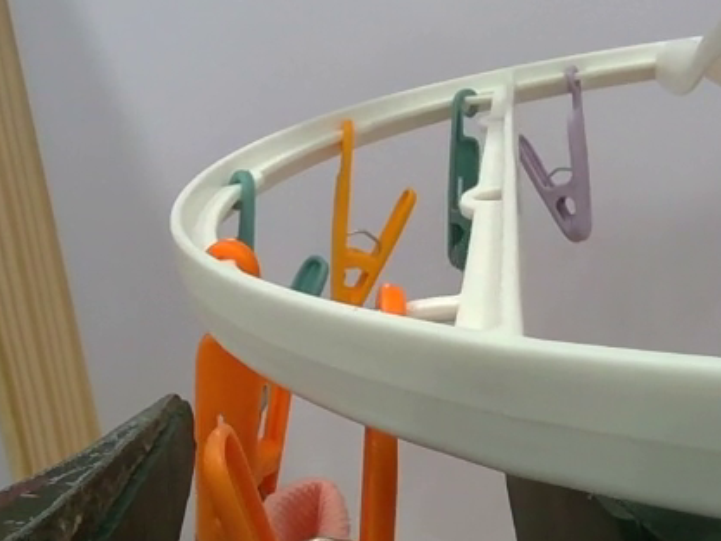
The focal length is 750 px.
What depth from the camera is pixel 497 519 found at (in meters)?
0.614

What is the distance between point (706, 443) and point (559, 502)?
0.117 ft

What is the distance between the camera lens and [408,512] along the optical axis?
2.173 feet

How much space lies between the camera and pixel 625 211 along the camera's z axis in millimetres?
516

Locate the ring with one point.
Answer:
[606,388]

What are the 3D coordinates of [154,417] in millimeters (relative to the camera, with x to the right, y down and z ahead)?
(-35, 25, 125)

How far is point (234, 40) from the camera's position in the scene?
628 millimetres

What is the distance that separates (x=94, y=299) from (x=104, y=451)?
0.708 m

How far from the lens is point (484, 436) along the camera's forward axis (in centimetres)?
9.0

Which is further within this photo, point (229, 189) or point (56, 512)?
point (229, 189)

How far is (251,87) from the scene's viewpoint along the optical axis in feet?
2.071

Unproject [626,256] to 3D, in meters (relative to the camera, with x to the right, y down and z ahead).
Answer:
(0.187, -0.009, 0.522)

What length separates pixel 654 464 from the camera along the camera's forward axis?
7.8 cm

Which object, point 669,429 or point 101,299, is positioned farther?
point 101,299

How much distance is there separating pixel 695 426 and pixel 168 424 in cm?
8.7

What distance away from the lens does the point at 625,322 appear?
53.4 cm

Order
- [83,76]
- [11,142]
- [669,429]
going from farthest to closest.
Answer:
[83,76], [11,142], [669,429]
